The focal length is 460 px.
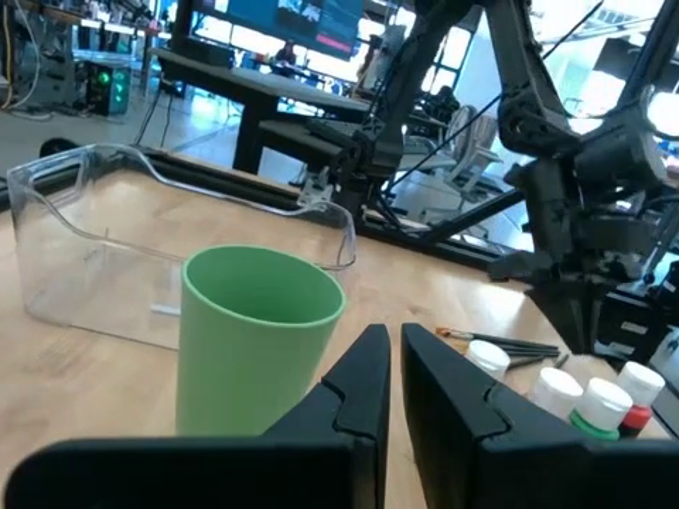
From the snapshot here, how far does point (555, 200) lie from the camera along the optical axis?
0.467m

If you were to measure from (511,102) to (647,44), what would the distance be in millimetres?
325

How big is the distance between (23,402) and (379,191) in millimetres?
581

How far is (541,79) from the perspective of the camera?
50.7 cm

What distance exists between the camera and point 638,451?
0.112ft

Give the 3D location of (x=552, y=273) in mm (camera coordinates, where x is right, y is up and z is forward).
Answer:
(207, -19, 441)

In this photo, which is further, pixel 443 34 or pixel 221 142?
pixel 221 142

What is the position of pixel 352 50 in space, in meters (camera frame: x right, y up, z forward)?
(0.049, 0.730, 1.639)

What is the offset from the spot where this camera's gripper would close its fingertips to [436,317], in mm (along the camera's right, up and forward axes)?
(104, -56, 440)

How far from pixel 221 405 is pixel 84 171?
308mm

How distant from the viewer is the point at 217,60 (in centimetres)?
125.8

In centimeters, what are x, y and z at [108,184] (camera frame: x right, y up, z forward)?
(-32.5, 9.8, 64.8)

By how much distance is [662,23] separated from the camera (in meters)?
0.641

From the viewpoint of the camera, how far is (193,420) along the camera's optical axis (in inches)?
9.30

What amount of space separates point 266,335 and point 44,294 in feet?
0.762

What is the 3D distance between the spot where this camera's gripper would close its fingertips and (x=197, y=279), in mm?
159

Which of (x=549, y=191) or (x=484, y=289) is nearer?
(x=549, y=191)

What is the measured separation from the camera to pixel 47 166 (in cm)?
37.0

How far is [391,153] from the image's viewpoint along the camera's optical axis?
71.2 cm

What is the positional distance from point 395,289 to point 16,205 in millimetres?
411

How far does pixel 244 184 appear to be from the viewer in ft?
2.561

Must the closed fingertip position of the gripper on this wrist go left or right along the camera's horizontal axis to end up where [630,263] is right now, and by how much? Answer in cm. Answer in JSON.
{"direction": "right", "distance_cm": 27.3}

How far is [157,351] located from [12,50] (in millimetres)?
4506

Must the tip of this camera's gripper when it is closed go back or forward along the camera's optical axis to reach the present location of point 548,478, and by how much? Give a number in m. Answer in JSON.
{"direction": "back", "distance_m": 0.067}

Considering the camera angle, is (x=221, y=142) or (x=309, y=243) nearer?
(x=309, y=243)

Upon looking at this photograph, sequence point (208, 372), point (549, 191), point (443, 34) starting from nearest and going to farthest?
point (208, 372), point (549, 191), point (443, 34)

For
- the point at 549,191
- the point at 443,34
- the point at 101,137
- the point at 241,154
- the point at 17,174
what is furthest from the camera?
the point at 101,137
